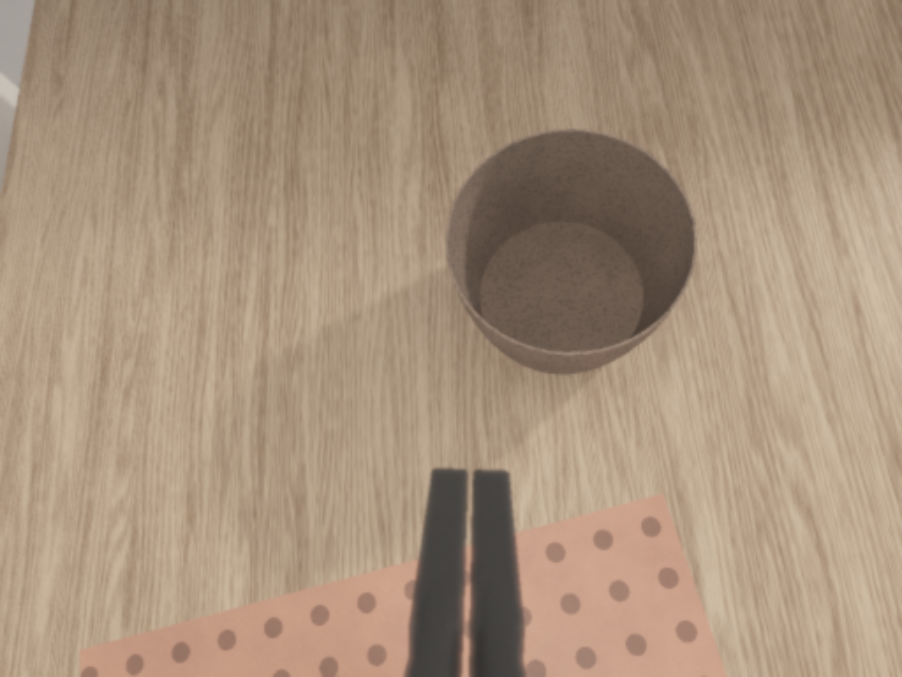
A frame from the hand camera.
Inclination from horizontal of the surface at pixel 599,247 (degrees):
0 deg
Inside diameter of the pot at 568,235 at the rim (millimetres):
121 mm
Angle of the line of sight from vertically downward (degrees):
19 deg
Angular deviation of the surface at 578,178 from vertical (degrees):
8 deg
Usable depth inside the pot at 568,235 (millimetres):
80 mm
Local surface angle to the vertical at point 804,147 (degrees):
90 deg
